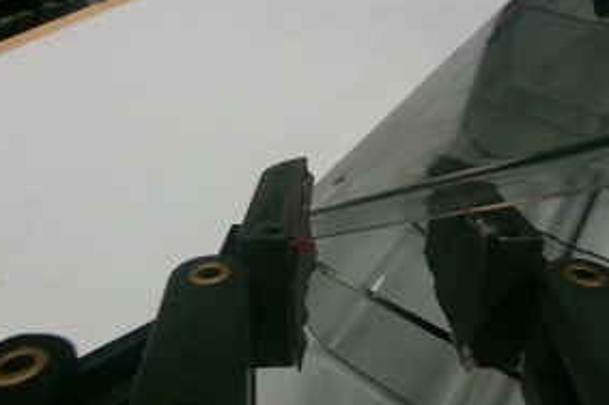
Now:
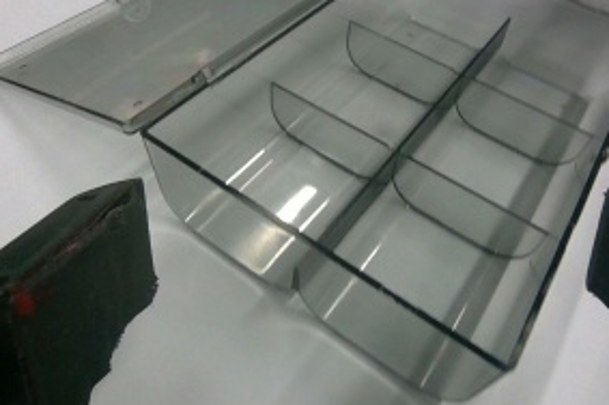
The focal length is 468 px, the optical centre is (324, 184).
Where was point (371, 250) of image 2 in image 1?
hidden
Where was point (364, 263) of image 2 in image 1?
hidden
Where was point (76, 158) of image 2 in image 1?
hidden
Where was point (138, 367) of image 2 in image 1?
out of view
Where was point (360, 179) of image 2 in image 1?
hidden
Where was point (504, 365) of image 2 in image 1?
on the gripper
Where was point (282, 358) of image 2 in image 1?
out of view
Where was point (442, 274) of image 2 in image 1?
out of view
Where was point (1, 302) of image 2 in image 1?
on the gripper
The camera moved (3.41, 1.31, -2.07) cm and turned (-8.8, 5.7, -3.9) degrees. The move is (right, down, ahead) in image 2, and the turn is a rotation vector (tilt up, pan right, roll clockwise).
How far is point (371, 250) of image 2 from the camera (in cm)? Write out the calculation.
Same point in image 1: hidden, so can't triangulate
Depth ≈ 17.1 cm
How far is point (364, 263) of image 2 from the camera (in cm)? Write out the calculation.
Same point in image 1: hidden, so can't triangulate
Depth ≈ 16.8 cm
